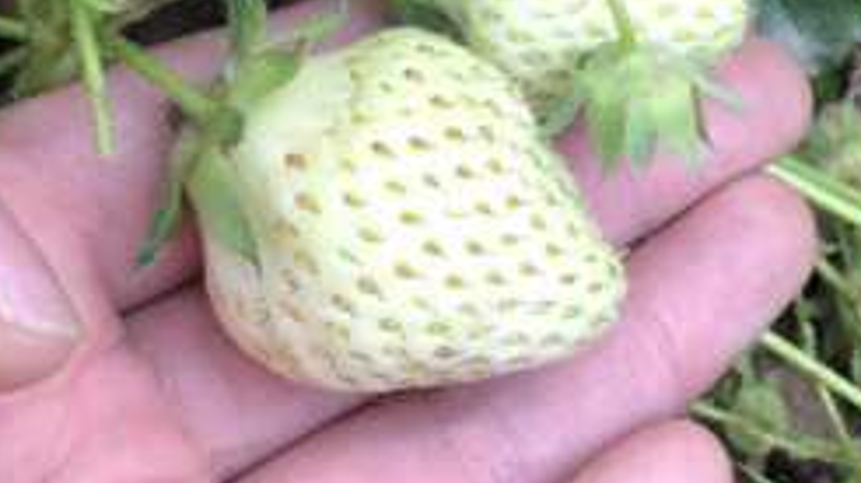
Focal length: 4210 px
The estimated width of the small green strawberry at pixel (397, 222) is 0.033 m.
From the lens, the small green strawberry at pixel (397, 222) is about 0.369 m away.
